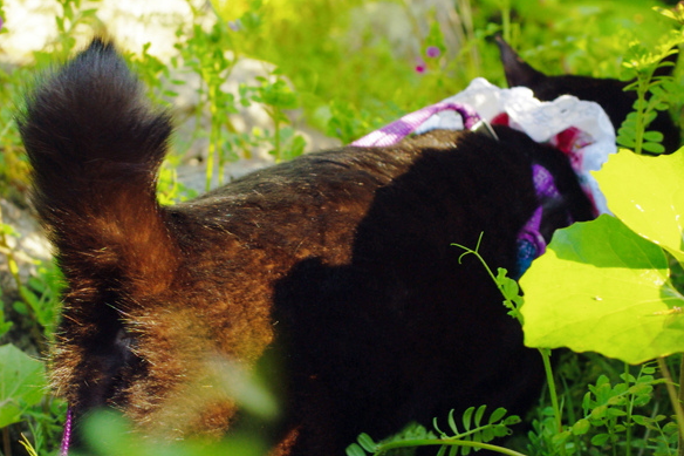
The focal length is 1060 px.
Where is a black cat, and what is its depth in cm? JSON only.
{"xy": [294, 301], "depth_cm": 52.8}
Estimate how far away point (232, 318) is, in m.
0.513
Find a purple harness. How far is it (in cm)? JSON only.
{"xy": [477, 122], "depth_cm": 68.8}
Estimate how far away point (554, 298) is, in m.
0.444
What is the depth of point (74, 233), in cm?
49.2
